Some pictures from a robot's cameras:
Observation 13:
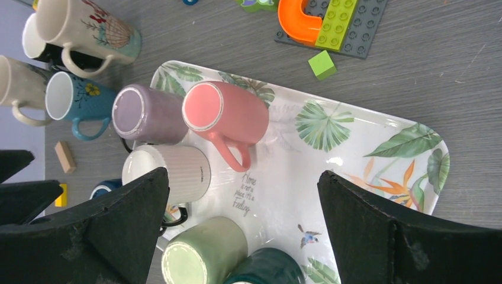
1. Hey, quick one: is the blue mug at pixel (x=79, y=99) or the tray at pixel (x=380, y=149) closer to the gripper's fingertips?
the tray
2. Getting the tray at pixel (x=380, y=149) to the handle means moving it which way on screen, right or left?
left
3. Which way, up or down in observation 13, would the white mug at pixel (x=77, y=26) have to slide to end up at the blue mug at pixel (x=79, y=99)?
down
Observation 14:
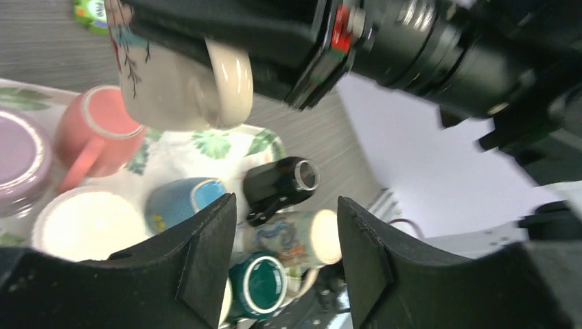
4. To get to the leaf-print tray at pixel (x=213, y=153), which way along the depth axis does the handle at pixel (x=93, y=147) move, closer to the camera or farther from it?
farther
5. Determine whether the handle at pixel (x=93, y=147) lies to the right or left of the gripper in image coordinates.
left
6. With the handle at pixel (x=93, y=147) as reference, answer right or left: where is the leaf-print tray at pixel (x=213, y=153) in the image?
right
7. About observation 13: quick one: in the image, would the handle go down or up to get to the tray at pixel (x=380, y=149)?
down
